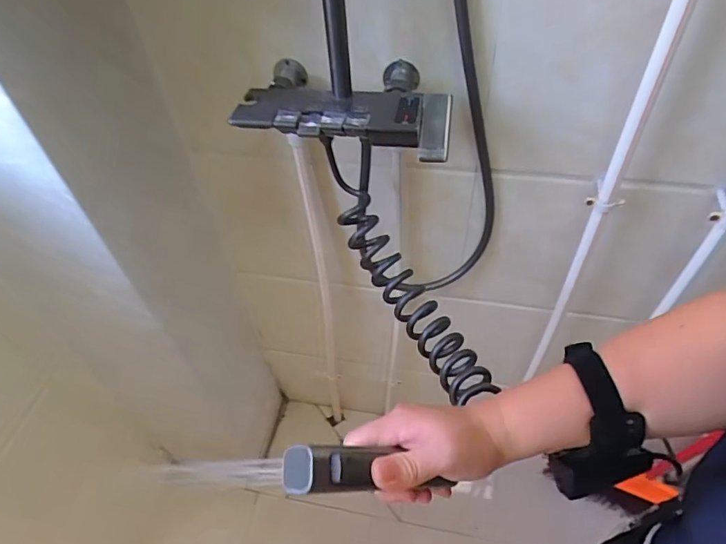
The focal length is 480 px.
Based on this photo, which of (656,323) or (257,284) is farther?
(257,284)

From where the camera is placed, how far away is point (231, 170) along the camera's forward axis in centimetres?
78.2

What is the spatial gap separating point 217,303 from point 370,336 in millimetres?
354

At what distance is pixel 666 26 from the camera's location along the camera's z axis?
17.25 inches

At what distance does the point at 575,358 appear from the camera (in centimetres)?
37.5

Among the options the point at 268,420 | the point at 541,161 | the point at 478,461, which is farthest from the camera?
the point at 268,420

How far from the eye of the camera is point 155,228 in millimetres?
885

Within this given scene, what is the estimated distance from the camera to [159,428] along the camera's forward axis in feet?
3.972

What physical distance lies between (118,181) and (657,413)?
2.758 feet

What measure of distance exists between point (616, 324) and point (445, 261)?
328 mm

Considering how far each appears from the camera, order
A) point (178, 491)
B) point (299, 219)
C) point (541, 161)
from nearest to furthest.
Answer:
point (541, 161) → point (299, 219) → point (178, 491)

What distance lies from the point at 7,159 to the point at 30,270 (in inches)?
9.13

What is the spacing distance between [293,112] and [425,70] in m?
0.298

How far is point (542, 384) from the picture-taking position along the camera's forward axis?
365 millimetres

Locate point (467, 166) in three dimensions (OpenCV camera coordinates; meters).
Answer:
(0.150, -0.151, 0.687)

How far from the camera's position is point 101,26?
62.1 centimetres

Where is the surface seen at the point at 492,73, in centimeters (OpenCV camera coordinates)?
(15.0, -22.9, 55.5)

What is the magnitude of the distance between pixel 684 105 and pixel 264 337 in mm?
931

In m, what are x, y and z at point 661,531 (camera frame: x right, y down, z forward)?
(0.245, 0.214, 0.401)

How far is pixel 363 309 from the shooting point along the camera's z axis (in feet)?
3.414

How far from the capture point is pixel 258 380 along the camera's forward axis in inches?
50.78

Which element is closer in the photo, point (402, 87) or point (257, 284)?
point (402, 87)

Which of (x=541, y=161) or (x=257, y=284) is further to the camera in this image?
(x=257, y=284)
